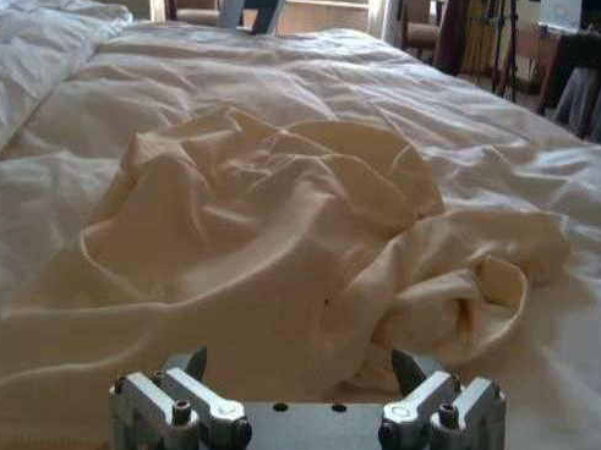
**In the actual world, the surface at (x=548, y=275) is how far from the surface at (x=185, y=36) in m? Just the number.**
1.230

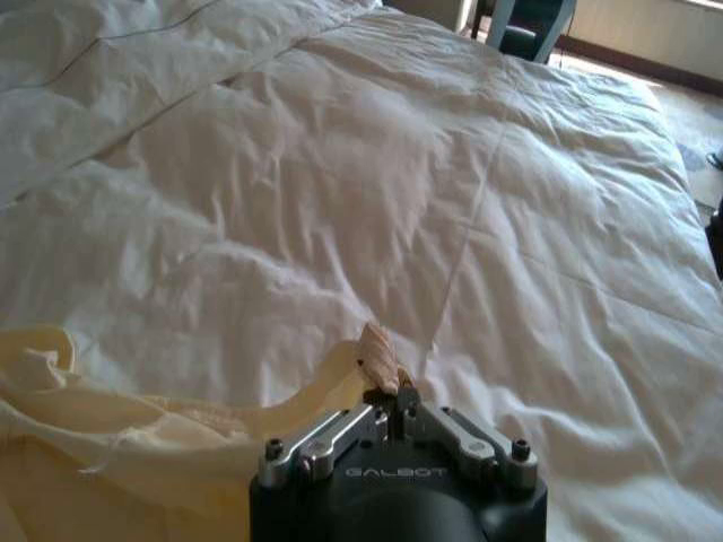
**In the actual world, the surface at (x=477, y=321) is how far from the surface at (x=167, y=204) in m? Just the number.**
0.500

